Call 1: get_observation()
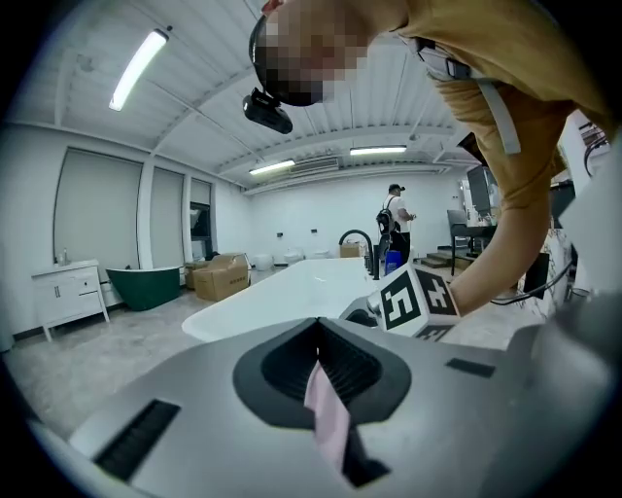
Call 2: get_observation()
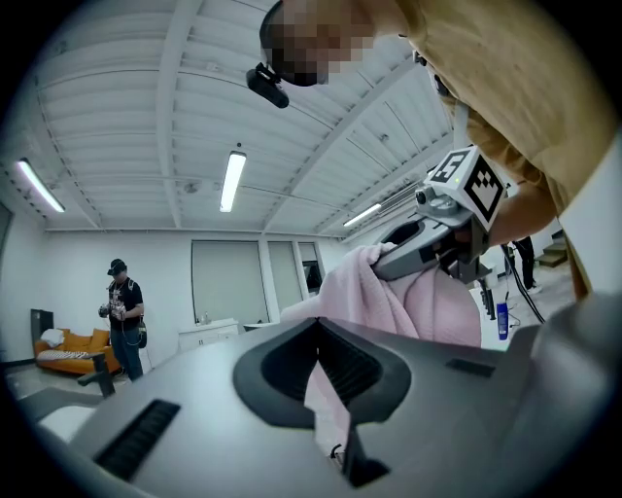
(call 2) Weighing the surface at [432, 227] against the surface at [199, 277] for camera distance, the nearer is the surface at [432, 227].
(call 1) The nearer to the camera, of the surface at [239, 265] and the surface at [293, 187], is the surface at [239, 265].
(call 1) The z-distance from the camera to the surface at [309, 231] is 4.20 m.
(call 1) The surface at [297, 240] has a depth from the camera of 4.31 m.
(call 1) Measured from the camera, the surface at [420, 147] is 2.52 m away.
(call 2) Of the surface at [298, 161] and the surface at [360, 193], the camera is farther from the surface at [360, 193].
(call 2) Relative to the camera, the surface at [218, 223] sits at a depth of 2.87 m.
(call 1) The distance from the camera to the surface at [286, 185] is 3.97 m.
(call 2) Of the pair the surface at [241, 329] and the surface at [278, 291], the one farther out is the surface at [278, 291].
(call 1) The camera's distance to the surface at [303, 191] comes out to 4.12 m.
